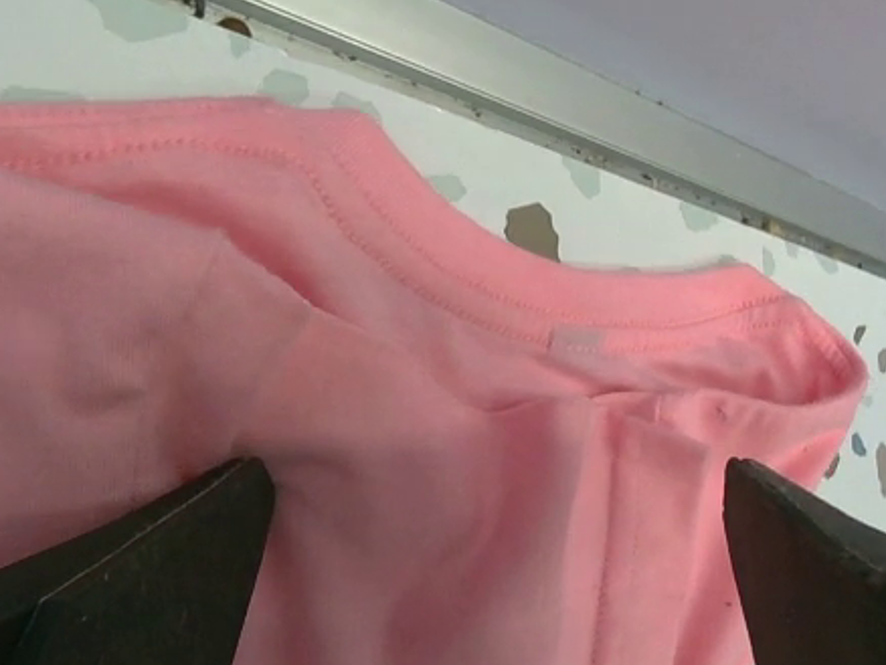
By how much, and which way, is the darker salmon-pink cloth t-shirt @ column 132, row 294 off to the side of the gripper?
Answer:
5.8 cm left, more or less.
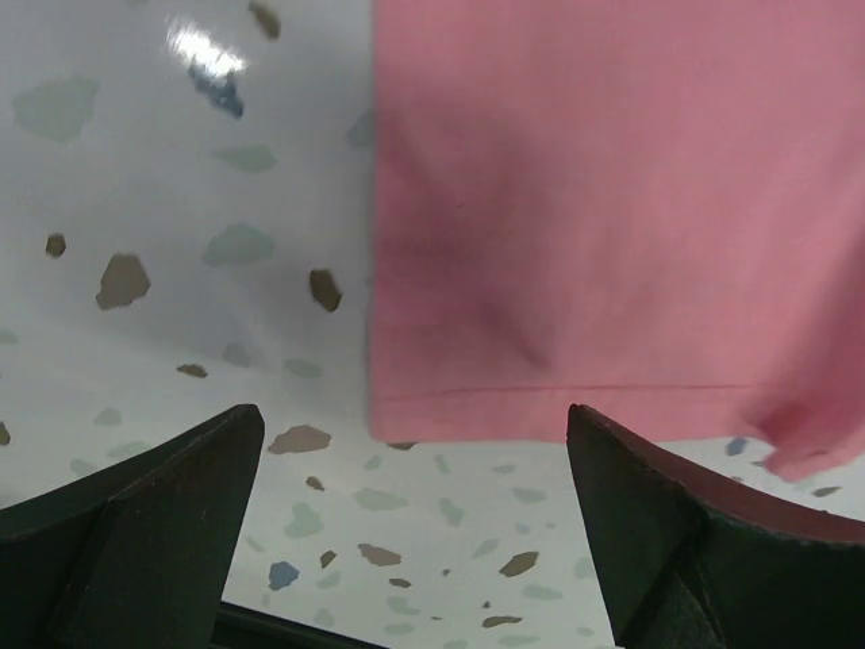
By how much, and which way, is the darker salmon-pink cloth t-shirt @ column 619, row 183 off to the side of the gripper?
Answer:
5.5 cm right, more or less.
